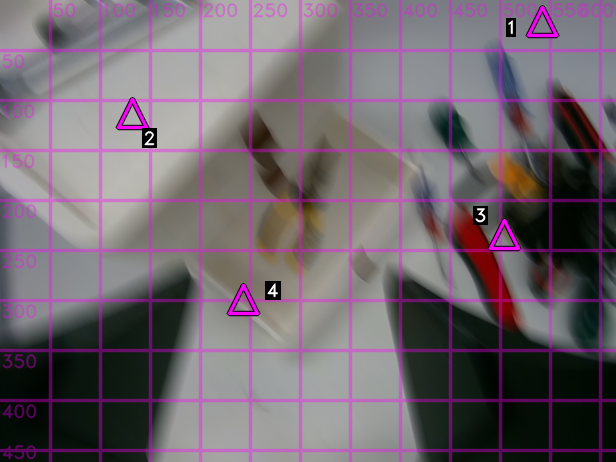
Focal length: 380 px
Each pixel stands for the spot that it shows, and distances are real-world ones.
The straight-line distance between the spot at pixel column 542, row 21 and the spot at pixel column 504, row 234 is 31.6 cm.
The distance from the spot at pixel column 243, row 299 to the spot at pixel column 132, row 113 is 26.7 cm.
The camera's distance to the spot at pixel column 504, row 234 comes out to 46.7 cm.
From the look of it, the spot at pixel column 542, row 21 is 52.2 cm from the camera.
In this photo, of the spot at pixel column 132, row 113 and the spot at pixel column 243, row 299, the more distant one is the spot at pixel column 243, row 299.
